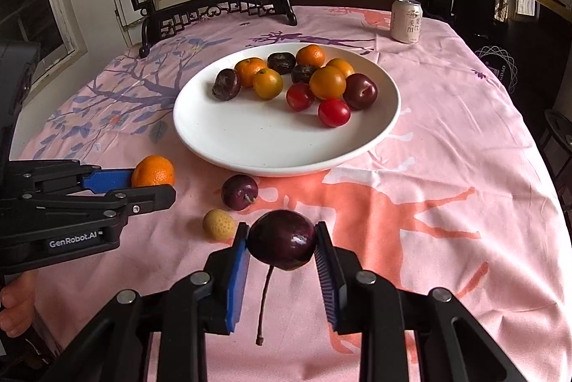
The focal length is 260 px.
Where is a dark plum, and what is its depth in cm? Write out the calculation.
Pixel: (240, 189)
Edges: (224, 203), (254, 180)
Span in pixels = √((254 − 224)² + (203 − 180)²) = 38 px
Physical span ≈ 3.0 cm
Depth = focal length × physical span ÷ span in pixels = 260 × 3.0 ÷ 38 = 20.5 cm
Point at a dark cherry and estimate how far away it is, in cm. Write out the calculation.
Pixel: (226, 88)
Edges: (221, 100), (233, 69)
Span in pixels = √((233 − 221)² + (100 − 69)²) = 33 px
Physical span ≈ 4.1 cm
Depth = focal length × physical span ÷ span in pixels = 260 × 4.1 ÷ 33 = 32.3 cm
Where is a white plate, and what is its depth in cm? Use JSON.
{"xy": [251, 135], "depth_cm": 26.3}
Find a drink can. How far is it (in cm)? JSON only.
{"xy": [406, 11], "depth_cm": 38.5}
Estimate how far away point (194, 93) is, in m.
0.300
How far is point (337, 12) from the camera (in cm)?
58.4
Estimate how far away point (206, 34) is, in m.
0.528
